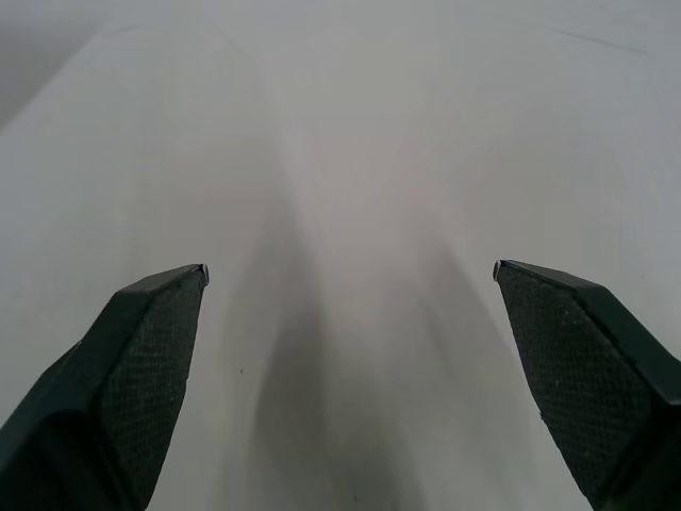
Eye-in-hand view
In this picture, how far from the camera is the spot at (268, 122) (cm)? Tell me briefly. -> The spot at (268, 122) lies at roughly 19.0 centimeters from the camera.
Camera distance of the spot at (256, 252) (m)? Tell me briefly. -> The spot at (256, 252) sits 0.146 meters from the camera.
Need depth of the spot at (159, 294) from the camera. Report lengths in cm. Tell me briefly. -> From the viewpoint of this photo, the spot at (159, 294) is 7.5 centimeters away.
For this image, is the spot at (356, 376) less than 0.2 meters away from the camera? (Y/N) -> Y
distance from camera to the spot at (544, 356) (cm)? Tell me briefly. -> The z-distance from the camera to the spot at (544, 356) is 8.0 centimeters.
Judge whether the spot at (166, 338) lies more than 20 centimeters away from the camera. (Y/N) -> N
